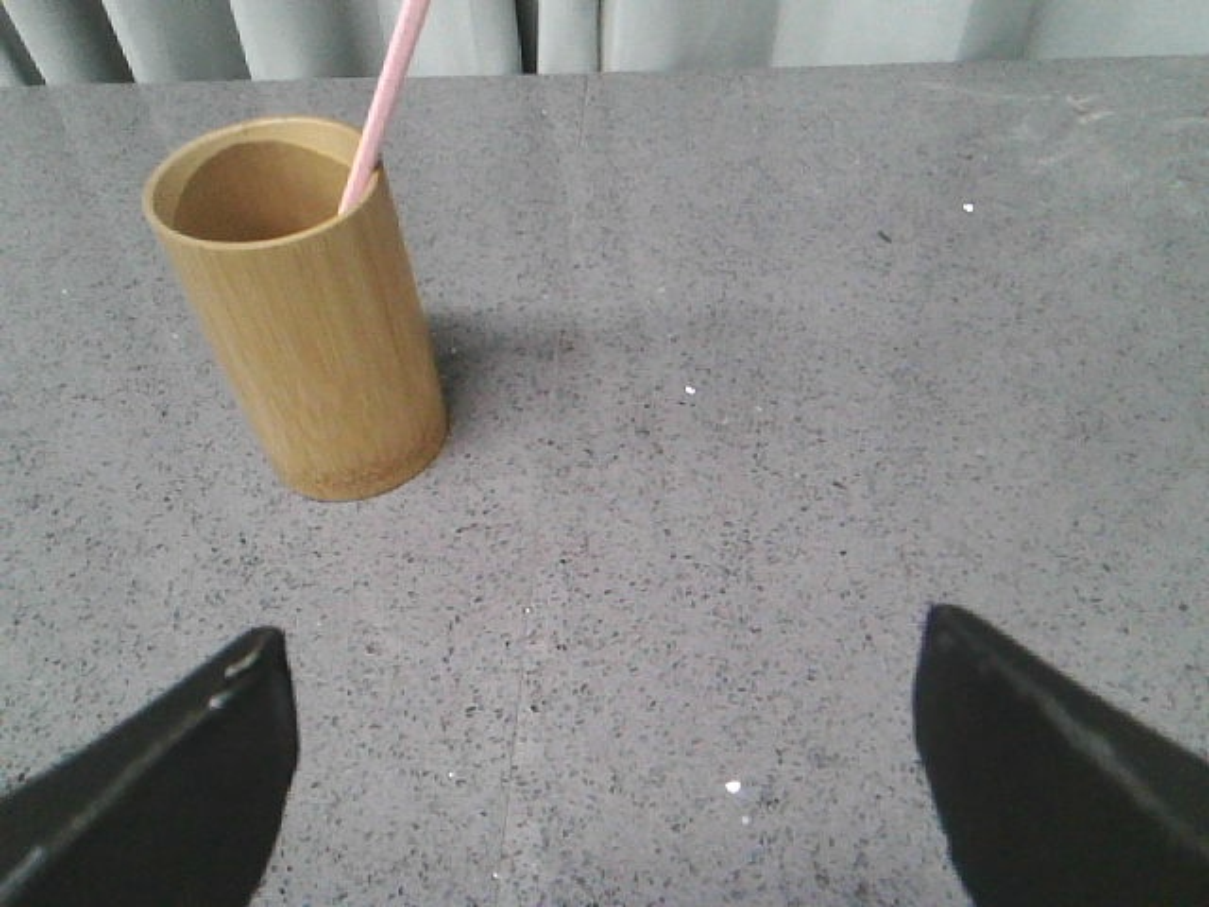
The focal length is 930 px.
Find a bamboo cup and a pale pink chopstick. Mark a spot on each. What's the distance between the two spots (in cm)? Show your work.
Bamboo cup: at (299, 291), depth ≈ 30.2 cm
Pale pink chopstick: at (391, 85), depth ≈ 29.5 cm
Gap across the image ≈ 7.1 cm
Depth gap = 30.2 − 29.5 = 0.7 cm
Distance = √(gap across the image² + depth gap²) = √(7.1² + 0.7²) = 7.1 cm
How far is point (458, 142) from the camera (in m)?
0.574
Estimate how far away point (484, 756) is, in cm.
30.8
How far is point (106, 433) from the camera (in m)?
0.418
